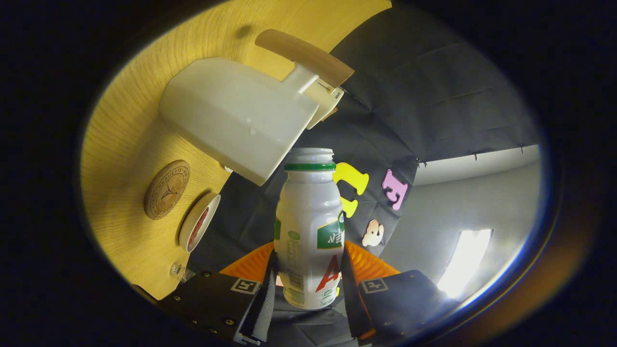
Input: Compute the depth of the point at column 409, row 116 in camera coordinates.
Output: About 1.201 m.
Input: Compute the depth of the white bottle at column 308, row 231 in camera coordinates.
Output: About 0.098 m.
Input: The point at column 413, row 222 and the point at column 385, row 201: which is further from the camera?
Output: The point at column 413, row 222.
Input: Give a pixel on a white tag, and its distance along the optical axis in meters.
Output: column 328, row 99, 0.478 m
